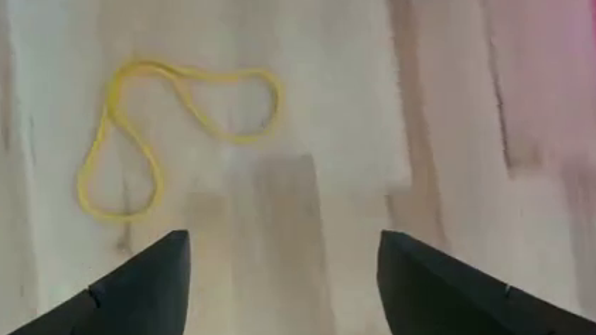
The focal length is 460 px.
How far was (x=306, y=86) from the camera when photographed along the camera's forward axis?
0.22 m

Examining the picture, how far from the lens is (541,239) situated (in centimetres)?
22.4

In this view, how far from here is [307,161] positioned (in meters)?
0.22

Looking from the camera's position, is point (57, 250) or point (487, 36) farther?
point (487, 36)

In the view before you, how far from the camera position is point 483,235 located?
0.22 meters

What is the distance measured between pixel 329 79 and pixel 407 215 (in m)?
0.07

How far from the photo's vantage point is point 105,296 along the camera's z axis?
0.224 ft

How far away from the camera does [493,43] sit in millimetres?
227

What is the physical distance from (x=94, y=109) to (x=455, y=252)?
0.598ft

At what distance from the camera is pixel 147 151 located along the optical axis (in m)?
0.21

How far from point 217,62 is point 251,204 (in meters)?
0.07

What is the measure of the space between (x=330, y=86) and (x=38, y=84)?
0.14 m

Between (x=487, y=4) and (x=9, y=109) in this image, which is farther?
(x=487, y=4)

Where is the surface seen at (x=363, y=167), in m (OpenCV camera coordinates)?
(0.030, 0.000, 0.219)

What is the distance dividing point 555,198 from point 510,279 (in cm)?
4.3

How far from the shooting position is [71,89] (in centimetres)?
21.0

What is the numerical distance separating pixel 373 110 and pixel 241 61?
0.07 m

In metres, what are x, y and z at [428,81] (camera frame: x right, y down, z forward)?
(0.060, -0.040, 0.224)

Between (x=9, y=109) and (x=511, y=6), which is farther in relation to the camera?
(x=511, y=6)

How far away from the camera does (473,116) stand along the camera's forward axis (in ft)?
0.74

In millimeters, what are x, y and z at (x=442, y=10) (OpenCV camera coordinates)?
(67, -74, 226)
